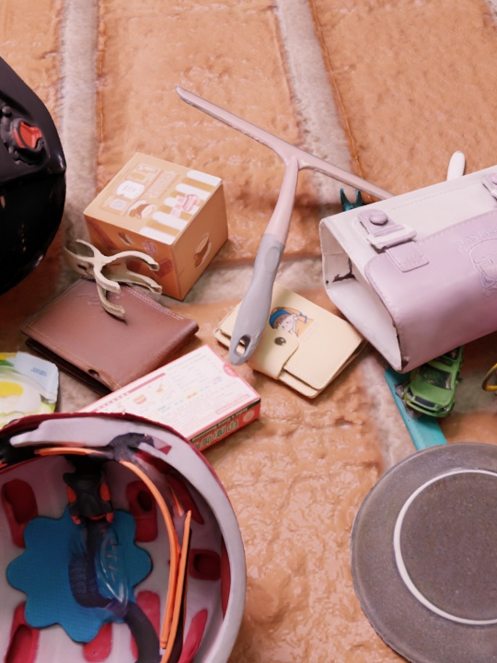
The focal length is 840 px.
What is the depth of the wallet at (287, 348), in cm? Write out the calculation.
Endpoints: (232, 309), (342, 369)
Actual span ≈ 11.0 cm
Span in the image = √((342 - 232)² + (369 - 309)²) = 125 px
Depth = focal length · actual span / span in the image = 840 · 11.0 / 125 = 73.9 cm
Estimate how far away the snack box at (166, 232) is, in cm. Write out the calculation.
Endpoints: (109, 181), (216, 253)
Actual span ≈ 12.1 cm
Span in the image = √((216 - 109)² + (253 - 181)²) = 129 px
Depth = focal length · actual span / span in the image = 840 · 12.1 / 129 = 78.8 cm
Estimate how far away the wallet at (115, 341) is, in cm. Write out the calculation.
Endpoints: (22, 331), (197, 325)
Actual span ≈ 15.5 cm
Span in the image = √((197 - 22)² + (331 - 325)²) = 175 px
Depth = focal length · actual span / span in the image = 840 · 15.5 / 175 = 74.4 cm
